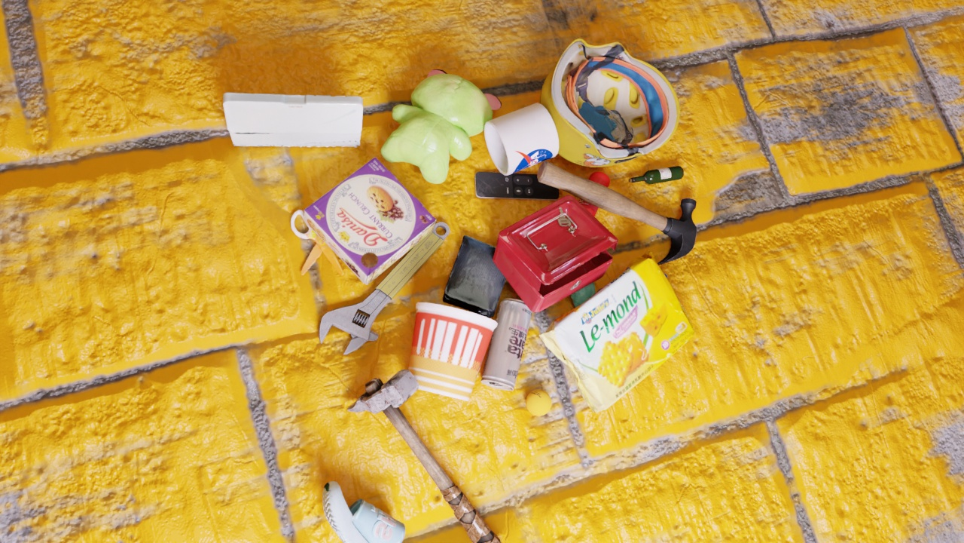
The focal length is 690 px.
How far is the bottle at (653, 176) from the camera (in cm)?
122.8
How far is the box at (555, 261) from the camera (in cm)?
108.2
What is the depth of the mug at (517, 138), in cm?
113.0
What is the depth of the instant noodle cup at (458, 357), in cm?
102.1
